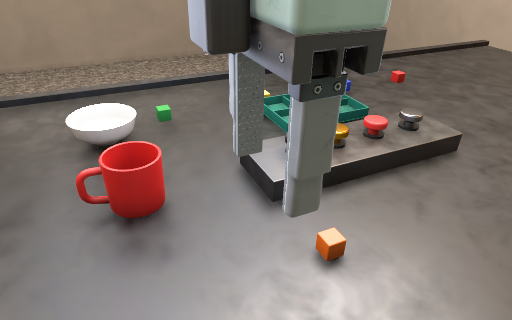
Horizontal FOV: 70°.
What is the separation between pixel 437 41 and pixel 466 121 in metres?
2.83

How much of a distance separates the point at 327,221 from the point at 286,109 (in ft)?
1.21

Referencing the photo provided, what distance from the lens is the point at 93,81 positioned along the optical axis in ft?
11.57

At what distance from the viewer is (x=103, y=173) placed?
0.51m

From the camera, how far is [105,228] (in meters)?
0.52

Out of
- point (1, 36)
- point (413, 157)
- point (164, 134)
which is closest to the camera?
point (413, 157)

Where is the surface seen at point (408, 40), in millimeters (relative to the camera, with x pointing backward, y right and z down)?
(-3559, 1473, -1154)

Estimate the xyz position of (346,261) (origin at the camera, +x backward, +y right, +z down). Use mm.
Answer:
(-478, 117, 132)

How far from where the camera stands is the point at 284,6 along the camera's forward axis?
0.466 feet

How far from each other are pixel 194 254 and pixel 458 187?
0.46m

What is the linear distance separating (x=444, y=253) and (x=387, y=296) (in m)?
0.12

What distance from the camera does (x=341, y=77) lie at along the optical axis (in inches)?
6.65

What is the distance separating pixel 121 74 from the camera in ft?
12.22

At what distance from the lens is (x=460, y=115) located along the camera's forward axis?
89.6cm

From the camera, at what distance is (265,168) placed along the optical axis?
0.59 m

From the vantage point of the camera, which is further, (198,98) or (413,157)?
(198,98)

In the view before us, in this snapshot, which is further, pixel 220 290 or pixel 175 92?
pixel 175 92

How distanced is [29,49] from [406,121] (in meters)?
4.02

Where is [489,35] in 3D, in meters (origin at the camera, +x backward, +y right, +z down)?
(-2.859, 1.811, -0.966)

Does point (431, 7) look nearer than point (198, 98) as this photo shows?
No

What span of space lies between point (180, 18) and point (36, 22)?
1.43 m

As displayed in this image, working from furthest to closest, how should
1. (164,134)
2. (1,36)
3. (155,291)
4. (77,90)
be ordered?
(1,36) → (77,90) → (164,134) → (155,291)

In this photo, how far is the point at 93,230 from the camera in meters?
0.52
